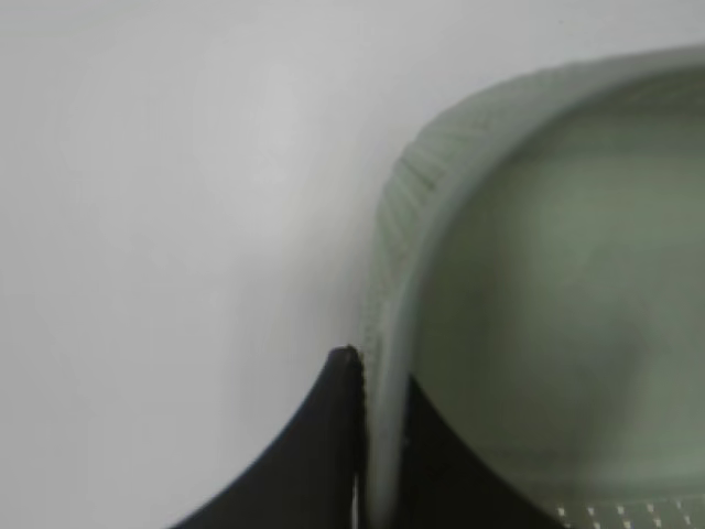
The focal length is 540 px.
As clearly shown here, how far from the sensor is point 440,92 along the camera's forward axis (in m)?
0.225

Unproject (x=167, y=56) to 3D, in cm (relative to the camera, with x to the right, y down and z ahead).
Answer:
(-8.0, -8.2, 23.1)

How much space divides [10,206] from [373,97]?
0.169 m

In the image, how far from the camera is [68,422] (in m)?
0.256

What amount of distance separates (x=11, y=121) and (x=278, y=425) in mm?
179

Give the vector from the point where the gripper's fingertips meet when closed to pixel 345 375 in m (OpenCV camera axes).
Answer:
(-0.004, -0.009, -0.018)

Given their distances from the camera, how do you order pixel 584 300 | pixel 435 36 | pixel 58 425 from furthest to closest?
pixel 58 425 → pixel 435 36 → pixel 584 300

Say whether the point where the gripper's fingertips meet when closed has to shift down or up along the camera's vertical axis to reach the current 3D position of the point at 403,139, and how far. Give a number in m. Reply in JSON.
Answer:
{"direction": "up", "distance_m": 0.079}

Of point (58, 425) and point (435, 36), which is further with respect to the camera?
point (58, 425)

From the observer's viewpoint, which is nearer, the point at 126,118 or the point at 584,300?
the point at 584,300

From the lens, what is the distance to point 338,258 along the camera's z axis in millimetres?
237

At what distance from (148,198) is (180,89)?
49 millimetres

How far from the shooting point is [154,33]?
0.755ft

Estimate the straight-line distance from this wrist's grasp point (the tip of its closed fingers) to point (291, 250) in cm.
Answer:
12.6

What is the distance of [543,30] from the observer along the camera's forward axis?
8.64 inches

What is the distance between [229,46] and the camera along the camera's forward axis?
0.751ft

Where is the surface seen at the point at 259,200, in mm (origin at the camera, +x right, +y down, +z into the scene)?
(-42, -22, 236)

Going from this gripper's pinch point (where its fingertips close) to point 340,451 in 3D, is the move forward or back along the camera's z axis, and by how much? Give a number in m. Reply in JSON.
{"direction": "back", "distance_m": 0.039}

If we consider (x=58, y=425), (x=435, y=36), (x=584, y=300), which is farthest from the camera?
(x=58, y=425)

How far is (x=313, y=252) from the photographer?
0.780 feet

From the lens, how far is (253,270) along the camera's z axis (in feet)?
0.790

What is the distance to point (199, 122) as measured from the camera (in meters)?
0.234

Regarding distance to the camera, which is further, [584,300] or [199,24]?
[199,24]

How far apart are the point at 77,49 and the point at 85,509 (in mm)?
213

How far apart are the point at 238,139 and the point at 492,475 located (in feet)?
0.626

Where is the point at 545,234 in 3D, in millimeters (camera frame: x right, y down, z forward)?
(63, -5, 179)

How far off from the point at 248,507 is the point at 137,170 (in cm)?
20.3
